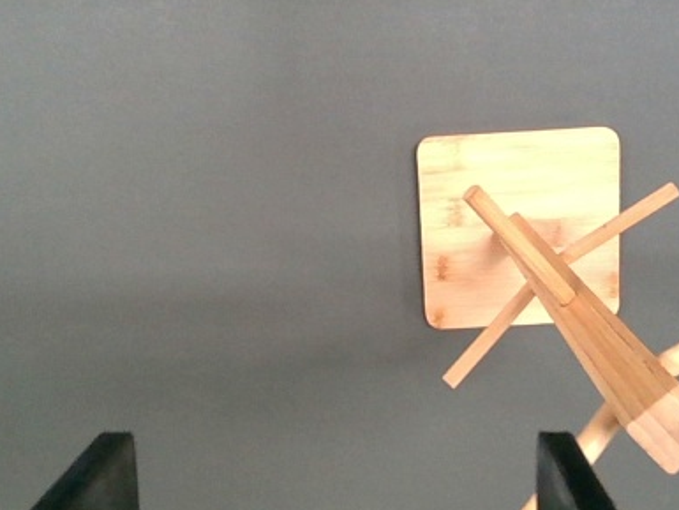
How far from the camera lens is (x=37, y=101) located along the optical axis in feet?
1.866

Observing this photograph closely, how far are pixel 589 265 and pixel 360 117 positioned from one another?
0.225m

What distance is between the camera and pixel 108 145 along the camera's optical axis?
0.573 m

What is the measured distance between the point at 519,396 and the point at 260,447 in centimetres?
23.4

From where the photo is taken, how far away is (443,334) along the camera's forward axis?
1.930 feet

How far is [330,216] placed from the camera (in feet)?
1.876

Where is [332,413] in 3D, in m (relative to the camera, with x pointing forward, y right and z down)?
(0.613, -0.006, 0.139)

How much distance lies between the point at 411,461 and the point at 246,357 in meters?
0.174

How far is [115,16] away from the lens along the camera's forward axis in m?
0.548

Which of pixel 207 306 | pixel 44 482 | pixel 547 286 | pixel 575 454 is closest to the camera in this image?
pixel 575 454

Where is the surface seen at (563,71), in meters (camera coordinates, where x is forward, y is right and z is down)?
(0.531, 0.179, -0.147)

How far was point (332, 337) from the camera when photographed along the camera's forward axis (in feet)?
1.957

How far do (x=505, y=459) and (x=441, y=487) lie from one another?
6.2cm

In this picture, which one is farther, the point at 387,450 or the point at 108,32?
the point at 387,450

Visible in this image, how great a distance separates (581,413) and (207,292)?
342 millimetres

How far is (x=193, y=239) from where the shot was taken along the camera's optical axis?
0.586 meters

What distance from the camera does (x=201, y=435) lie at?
62.6 cm

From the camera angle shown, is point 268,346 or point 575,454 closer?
point 575,454

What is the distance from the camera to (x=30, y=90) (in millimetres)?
567

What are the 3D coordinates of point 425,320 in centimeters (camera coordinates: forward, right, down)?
(58.6, 7.4, 5.5)

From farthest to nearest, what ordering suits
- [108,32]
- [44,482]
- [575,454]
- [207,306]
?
1. [44,482]
2. [207,306]
3. [108,32]
4. [575,454]

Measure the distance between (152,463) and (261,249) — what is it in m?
0.226

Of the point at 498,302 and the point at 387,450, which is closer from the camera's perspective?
the point at 498,302
